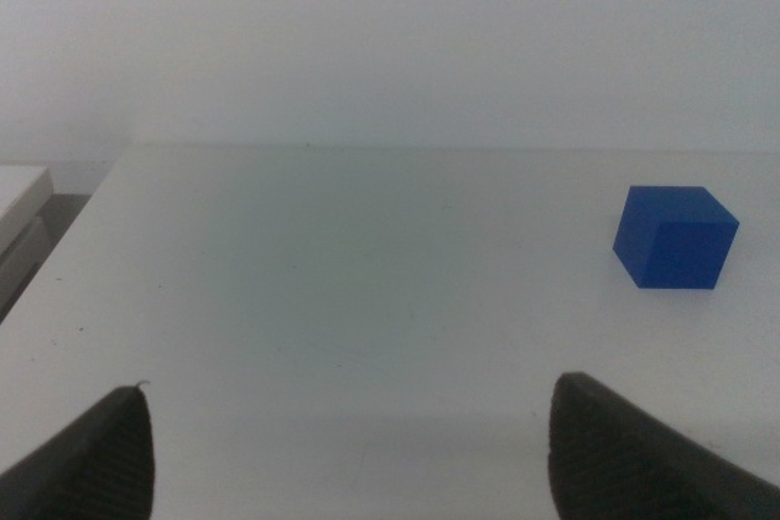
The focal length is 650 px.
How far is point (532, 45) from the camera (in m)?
0.564
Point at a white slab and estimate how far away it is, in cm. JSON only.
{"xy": [350, 298], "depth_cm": 41.5}
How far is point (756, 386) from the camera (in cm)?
35.3
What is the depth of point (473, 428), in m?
0.325
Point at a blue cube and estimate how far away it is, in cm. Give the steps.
Pixel: (678, 228)
Edges: (676, 187), (676, 288)
Apparent span = 288 − 187 = 101 px
True span ≈ 6.6 cm
Depth = focal length × true span / apparent span = 650 × 6.6 / 101 = 42.5 cm
